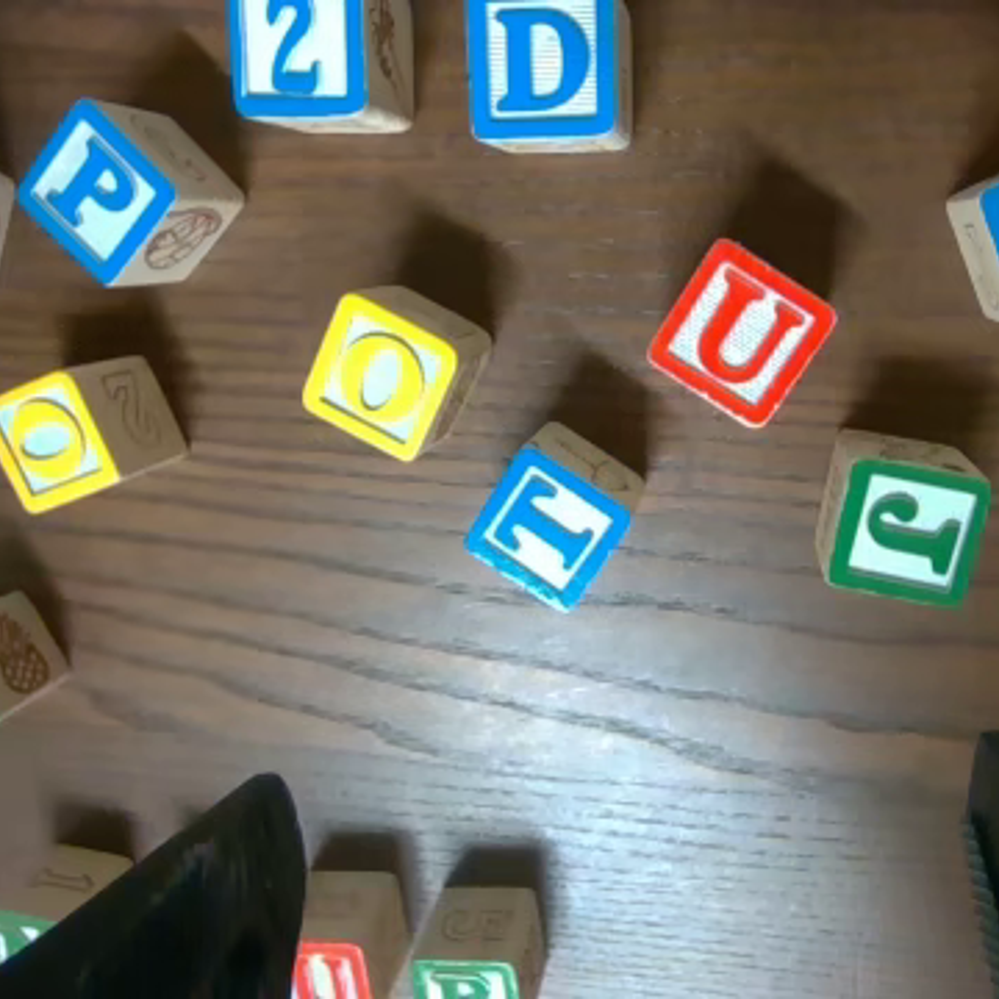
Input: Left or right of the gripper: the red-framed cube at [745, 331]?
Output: Going by the photo, right.
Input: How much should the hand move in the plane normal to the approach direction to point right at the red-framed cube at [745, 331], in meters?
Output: The sideways and vertical offset from the gripper's axis to the red-framed cube at [745, 331] is 0.029 m to the right and 0.024 m up.
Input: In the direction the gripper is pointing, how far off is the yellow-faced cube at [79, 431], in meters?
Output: Approximately 0.131 m.
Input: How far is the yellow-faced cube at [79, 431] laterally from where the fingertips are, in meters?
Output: 0.128 m to the left to line up with the yellow-faced cube at [79, 431].
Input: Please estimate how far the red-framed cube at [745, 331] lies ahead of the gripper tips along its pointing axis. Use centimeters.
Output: Around 11.4 cm forward.
